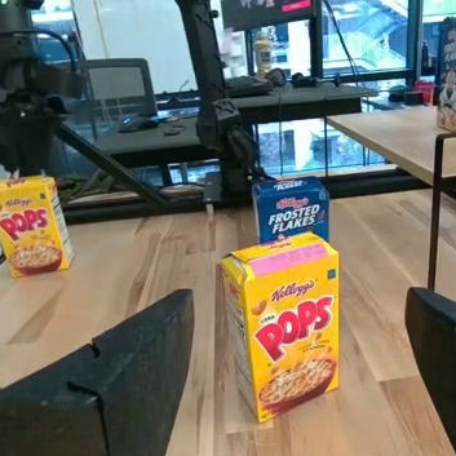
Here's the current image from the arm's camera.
Which one's nearer to the gripper jaws — the yellow cereal box at (280, 273) or the blue cereal box at (290, 200)?
yellow cereal box
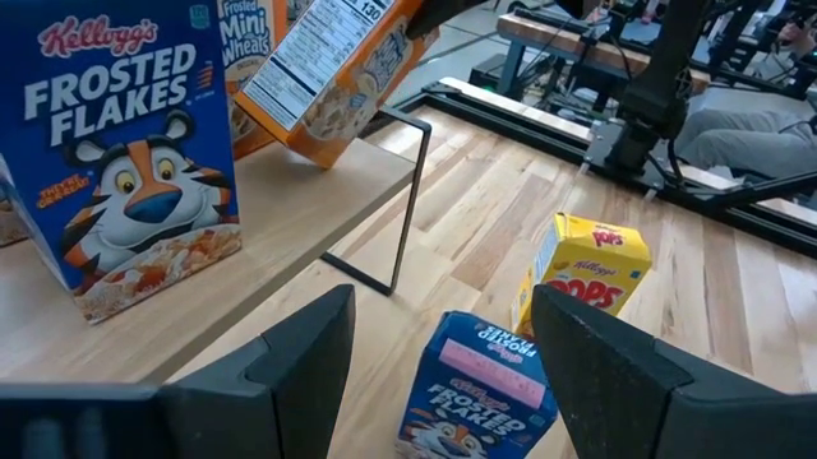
Which one's nearer to the gripper jaws — the orange box at (345, 56) or the yellow cereal box at (591, 262)?
orange box
